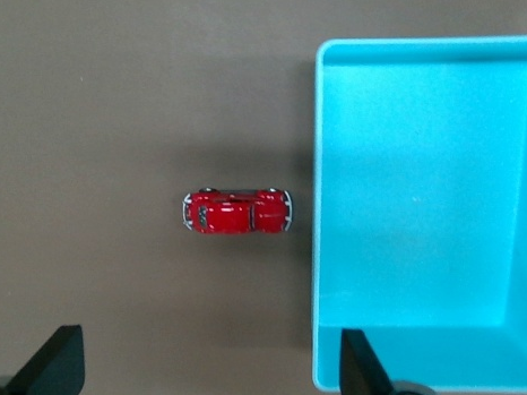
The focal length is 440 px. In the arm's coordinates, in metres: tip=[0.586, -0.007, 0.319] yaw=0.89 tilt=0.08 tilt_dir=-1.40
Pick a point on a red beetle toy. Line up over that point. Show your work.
Red beetle toy: at (236, 213)
Spot straight below the gripper: (246, 185)
Error right in the image ≈ -0.009 m
Error up in the image ≈ -0.023 m
Image right, in the arm's axes = (cos(yaw), sin(yaw)) = (cos(0.89), sin(0.89)) = (0.629, 0.777)
Image up, in the arm's axes = (-sin(yaw), cos(yaw)) = (-0.777, 0.629)
Move = error right × image right + error up × image up = -0.009 × (0.629, 0.777) + (-0.023) × (-0.777, 0.629) = (0.012, -0.021) m
Target = tip + move = (0.586, -0.007) + (0.012, -0.021) = (0.598, -0.028) m
Length of the move = √(0.012² + (-0.021)²) = 0.024 m
Lined up before the move (within 0.02 m)? 0.024 ≥ 0.02, so no
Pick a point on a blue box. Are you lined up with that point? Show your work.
Blue box: at (412, 202)
Spot straight below the gripper: (246, 185)
Error right in the image ≈ 0.178 m
Error up in the image ≈ -0.020 m
Image right, in the arm's axes = (cos(yaw), sin(yaw)) = (cos(0.89), sin(0.89)) = (0.629, 0.777)
Image up, in the arm's axes = (-sin(yaw), cos(yaw)) = (-0.777, 0.629)
Move = error right × image right + error up × image up = 0.178 × (0.629, 0.777) + (-0.020) × (-0.777, 0.629) = (0.128, 0.126) m
Target = tip + move = (0.586, -0.007) + (0.128, 0.126) = (0.714, 0.119) m
Length of the move = √(0.128² + 0.126²) = 0.180 m
Lined up (within 0.02 m)? 0.180 ≥ 0.02, so no
